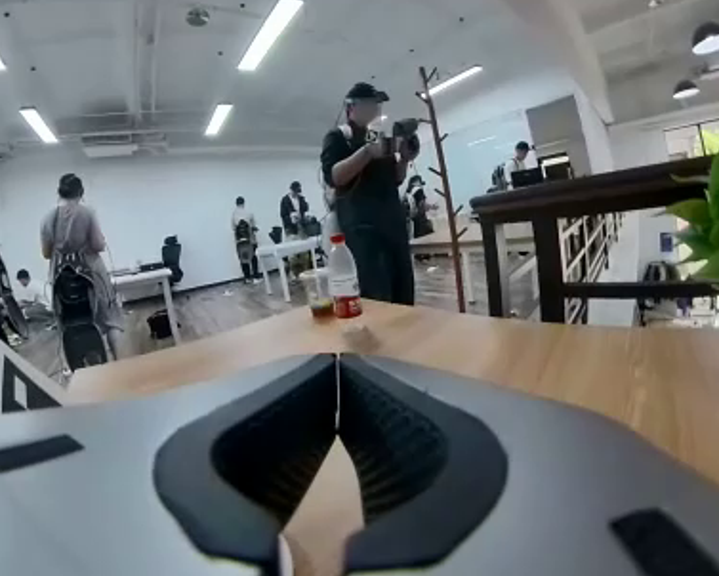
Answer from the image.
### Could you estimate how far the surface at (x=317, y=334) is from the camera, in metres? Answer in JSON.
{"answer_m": 0.68}

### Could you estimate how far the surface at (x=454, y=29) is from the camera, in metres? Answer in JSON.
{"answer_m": 3.30}

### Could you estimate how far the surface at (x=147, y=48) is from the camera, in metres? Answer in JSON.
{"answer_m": 2.20}

